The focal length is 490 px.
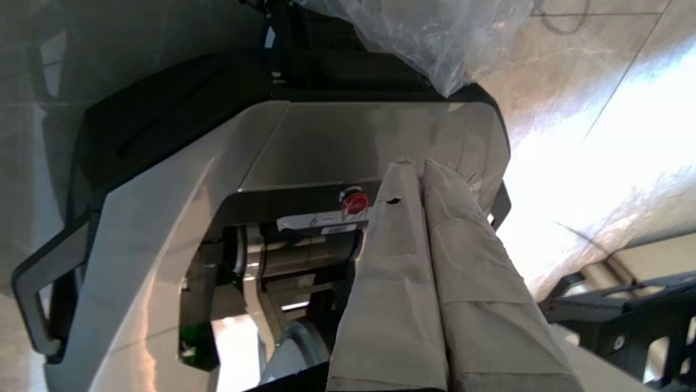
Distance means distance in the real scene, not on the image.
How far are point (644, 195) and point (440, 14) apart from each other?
1350mm

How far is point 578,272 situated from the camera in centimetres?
170.8

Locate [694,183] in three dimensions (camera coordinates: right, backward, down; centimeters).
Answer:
(117.0, -158.1, -4.2)

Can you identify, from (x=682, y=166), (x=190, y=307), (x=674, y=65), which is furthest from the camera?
(x=682, y=166)

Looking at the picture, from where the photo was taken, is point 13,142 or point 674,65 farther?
point 674,65

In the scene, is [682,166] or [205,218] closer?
[205,218]

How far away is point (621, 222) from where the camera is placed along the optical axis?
1546 millimetres

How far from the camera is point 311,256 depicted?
23.96 inches

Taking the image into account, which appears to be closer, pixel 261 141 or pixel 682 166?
pixel 261 141

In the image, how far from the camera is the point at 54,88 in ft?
1.852

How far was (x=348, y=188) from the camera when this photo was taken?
480 mm

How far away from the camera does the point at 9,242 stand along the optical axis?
0.682 meters

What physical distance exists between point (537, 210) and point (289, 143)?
98.1 cm

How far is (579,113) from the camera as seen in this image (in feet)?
3.290

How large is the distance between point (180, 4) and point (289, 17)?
0.524 feet

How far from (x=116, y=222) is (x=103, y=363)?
0.200m

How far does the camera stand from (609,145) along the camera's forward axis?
1148mm

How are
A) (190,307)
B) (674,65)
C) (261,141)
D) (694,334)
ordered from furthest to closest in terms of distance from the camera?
(674,65), (190,307), (694,334), (261,141)

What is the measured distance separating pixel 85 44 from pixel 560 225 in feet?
4.033

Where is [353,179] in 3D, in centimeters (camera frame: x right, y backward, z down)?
(0.6, -47.3, -1.5)

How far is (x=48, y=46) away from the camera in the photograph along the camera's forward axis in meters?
0.532

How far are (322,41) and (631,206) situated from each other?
1382mm

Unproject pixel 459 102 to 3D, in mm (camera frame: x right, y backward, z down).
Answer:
(106, -462, -88)
